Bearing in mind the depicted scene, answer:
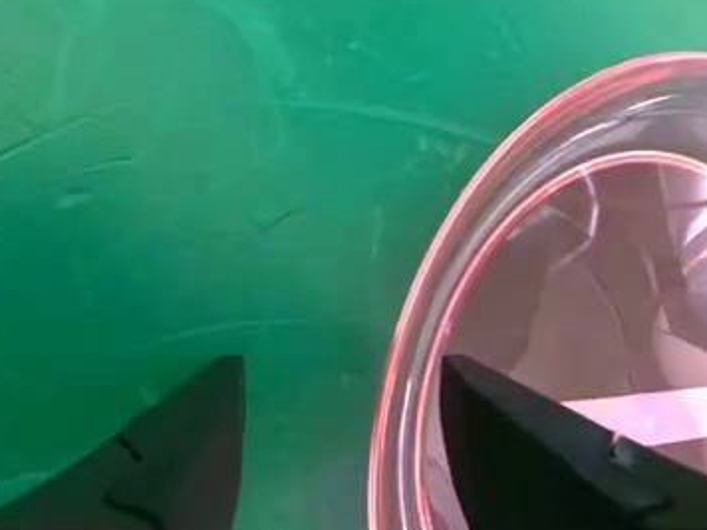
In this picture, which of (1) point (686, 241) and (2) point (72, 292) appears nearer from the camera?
(2) point (72, 292)

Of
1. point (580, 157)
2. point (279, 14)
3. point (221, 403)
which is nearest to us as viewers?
point (221, 403)

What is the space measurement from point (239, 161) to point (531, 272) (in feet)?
0.20

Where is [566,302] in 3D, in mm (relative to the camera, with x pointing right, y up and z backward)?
(42, -7, -133)

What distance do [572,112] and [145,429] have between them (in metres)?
0.10

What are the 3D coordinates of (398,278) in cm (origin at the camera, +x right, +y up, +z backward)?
(0.8, -0.2, -11.7)

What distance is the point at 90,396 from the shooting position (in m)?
0.09

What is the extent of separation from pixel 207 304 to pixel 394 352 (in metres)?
0.04

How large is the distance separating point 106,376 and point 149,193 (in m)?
0.03

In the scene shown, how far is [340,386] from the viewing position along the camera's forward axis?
0.11 m

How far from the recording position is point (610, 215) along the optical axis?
0.14 meters

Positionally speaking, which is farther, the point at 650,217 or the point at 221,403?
the point at 650,217

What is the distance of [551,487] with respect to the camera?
0.07m

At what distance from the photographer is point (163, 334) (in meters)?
0.10

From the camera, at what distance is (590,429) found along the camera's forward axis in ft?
0.27

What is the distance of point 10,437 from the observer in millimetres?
88

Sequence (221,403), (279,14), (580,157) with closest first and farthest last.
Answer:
(221,403) → (279,14) → (580,157)

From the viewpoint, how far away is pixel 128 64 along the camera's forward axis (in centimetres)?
9.4

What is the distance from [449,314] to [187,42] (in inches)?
2.57

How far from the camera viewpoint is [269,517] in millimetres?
107

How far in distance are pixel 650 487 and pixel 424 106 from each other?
7.5 cm

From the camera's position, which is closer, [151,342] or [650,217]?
[151,342]

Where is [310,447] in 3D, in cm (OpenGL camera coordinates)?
(-0.8, -3.1, -11.0)
